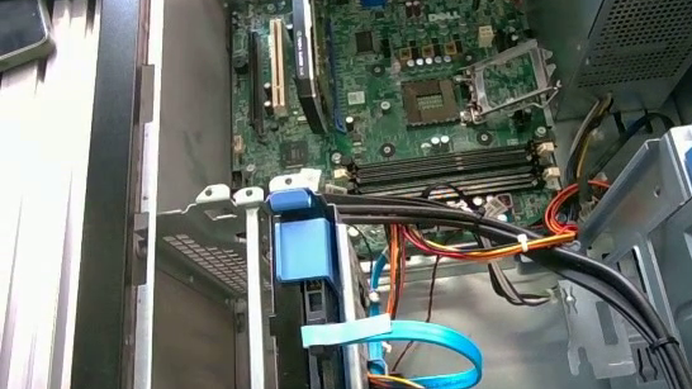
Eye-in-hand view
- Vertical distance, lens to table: 35.8cm
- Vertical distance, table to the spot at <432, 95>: 1.5cm
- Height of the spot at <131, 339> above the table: 17.0cm
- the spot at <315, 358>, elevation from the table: 15.6cm
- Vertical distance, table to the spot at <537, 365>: 0.0cm
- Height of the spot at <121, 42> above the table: 17.3cm
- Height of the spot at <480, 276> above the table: 0.0cm
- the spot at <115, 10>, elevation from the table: 17.3cm
